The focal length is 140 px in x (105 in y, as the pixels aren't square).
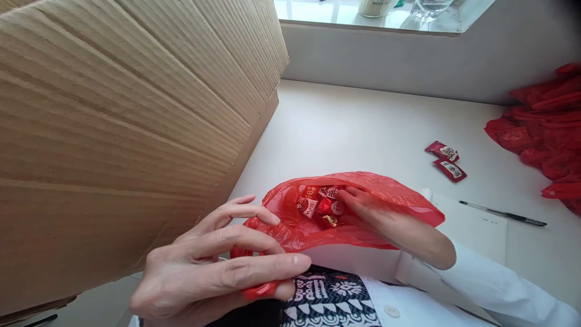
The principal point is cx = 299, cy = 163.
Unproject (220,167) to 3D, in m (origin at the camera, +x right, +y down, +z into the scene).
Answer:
(-0.091, 0.006, 0.165)

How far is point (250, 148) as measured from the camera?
33.0 centimetres

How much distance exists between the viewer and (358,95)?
429mm

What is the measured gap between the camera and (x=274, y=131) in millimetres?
423

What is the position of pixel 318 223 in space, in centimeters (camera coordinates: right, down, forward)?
(3.6, 15.1, 27.1)

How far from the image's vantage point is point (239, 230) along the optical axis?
9.5 centimetres

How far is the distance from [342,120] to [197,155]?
398 millimetres

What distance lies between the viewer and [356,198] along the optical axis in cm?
20.9

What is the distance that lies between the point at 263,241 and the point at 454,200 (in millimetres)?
407

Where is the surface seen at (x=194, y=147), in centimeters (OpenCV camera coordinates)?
(-10.0, -1.9, 13.5)

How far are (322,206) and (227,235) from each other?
0.686 ft

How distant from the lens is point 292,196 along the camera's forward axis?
0.24 meters

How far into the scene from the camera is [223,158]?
16.7cm

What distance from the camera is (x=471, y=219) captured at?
0.936 ft

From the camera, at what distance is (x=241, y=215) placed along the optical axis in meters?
0.11
